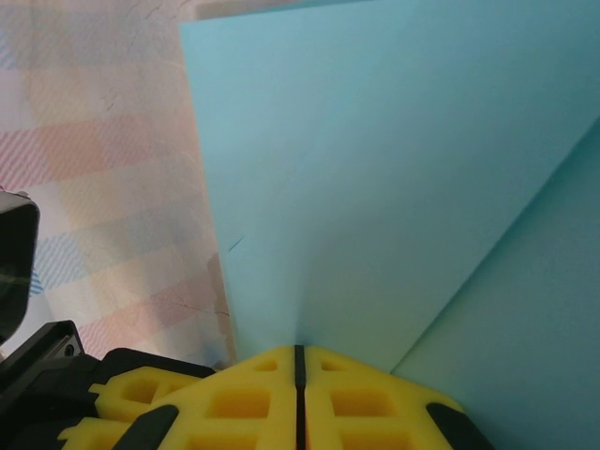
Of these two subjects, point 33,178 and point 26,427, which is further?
point 33,178

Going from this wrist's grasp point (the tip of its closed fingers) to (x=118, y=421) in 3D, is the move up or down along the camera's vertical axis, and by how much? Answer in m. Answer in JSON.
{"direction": "down", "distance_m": 0.020}

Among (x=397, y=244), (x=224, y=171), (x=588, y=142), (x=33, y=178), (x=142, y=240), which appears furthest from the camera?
(x=33, y=178)

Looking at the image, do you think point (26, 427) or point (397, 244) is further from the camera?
point (26, 427)

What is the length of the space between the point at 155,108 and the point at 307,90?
0.065 meters

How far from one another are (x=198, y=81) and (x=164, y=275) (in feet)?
0.291

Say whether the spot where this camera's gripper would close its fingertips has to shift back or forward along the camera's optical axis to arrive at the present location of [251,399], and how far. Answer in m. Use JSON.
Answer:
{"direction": "back", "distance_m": 0.024}

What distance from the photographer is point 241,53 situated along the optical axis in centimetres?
7.4

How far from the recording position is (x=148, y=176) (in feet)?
0.430

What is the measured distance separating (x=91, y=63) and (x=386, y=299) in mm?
138

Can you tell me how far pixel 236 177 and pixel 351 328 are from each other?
4.4 cm

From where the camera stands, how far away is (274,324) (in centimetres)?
9.9

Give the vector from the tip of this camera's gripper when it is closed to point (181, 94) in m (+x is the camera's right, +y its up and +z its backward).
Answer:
(-0.032, 0.070, -0.005)

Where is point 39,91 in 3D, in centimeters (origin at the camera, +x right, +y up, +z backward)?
(-14.3, 7.6, -20.4)

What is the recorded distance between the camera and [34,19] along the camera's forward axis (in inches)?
6.68

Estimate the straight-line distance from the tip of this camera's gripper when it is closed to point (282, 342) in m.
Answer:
0.009

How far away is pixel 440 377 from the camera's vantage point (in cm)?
6.4

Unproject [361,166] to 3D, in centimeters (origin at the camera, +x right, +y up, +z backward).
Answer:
(1.1, 1.0, -6.2)

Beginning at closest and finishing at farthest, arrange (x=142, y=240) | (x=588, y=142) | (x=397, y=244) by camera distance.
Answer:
1. (x=588, y=142)
2. (x=397, y=244)
3. (x=142, y=240)

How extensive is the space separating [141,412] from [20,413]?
34 mm

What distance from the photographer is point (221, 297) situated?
0.119m

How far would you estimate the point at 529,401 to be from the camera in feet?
0.178

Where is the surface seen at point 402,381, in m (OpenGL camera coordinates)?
(0.020, -0.029, -0.070)

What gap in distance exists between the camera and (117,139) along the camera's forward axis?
0.464ft

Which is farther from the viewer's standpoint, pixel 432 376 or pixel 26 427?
pixel 26 427

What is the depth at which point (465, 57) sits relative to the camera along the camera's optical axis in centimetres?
4.6

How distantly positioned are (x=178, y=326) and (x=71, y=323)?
0.043 m
